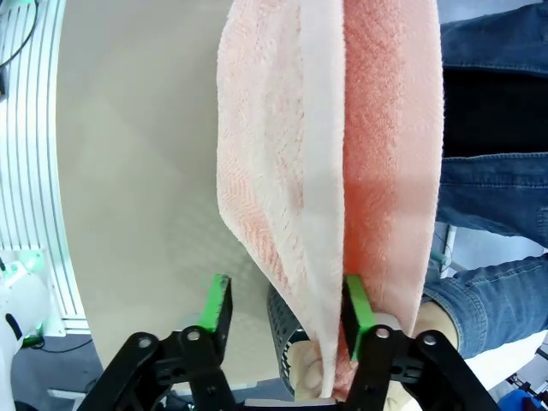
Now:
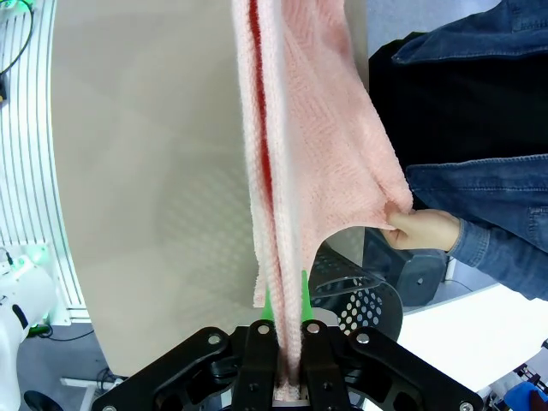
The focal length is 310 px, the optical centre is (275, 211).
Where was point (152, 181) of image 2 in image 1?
[164, 184]
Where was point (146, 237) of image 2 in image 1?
[155, 244]
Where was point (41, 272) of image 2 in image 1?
[35, 279]
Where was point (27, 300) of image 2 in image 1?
[20, 308]
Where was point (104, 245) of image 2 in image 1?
[108, 252]
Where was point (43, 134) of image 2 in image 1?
[42, 132]
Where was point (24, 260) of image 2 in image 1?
[17, 267]
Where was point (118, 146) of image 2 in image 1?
[128, 147]
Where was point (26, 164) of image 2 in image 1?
[23, 164]
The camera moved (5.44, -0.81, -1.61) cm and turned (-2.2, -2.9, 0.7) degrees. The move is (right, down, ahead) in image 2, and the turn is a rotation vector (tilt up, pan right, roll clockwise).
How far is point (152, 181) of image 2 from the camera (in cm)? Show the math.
In image 1: (164, 184)
Lens distortion: too large to triangulate
Estimated depth ~ 51.2 cm
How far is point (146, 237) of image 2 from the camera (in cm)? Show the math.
In image 1: (155, 244)
Lens distortion: too large to triangulate
Estimated depth ~ 53.6 cm
